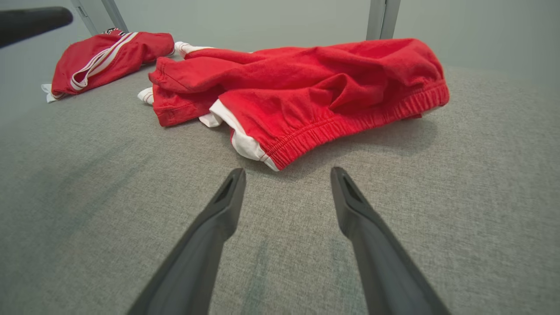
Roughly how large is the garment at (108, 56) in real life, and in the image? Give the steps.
Real size ≈ 20.5 cm
Endpoints: (53, 78), (166, 33)
Size in the image = √((166 − 53)² + (78 − 33)²) = 122 px
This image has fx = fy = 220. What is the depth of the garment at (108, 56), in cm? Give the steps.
Distance from the camera = focal length × real size ÷ size in the image = 220 × 20.5 ÷ 122 = 37.0 cm
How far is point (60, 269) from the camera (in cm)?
14.3
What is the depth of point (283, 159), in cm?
15.5
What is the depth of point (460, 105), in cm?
21.0
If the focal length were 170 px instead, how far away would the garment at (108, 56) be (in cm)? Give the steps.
Distance from the camera = focal length × real size ÷ size in the image = 170 × 20.5 ÷ 122 = 28.6 cm
